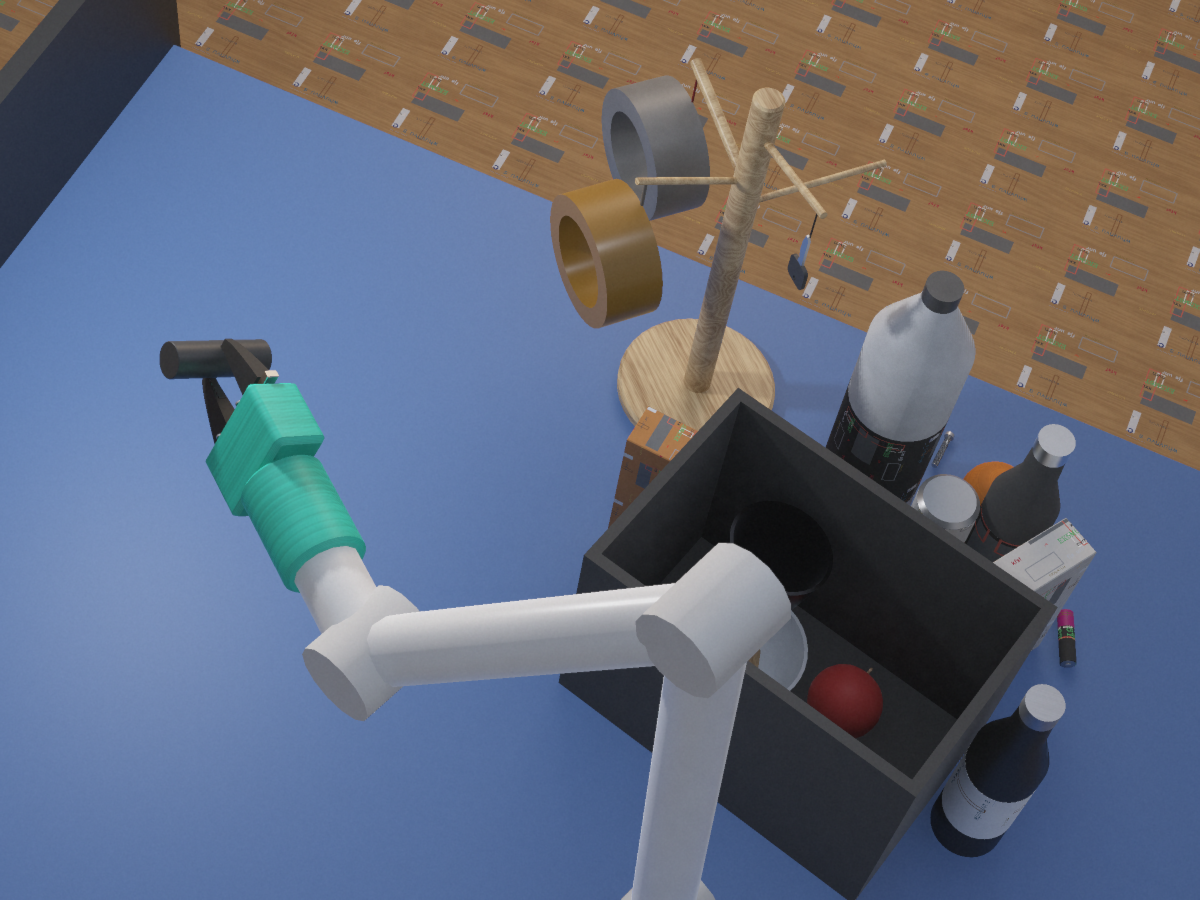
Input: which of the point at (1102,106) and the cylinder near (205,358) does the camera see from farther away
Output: the point at (1102,106)
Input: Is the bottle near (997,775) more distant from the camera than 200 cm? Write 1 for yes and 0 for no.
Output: 0
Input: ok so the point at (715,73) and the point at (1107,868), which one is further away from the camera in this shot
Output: the point at (715,73)
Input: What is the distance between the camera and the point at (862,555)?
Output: 170 cm
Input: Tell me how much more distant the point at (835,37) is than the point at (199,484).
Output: 142 cm
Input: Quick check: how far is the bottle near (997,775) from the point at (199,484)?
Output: 72 cm
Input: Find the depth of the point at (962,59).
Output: 325 cm
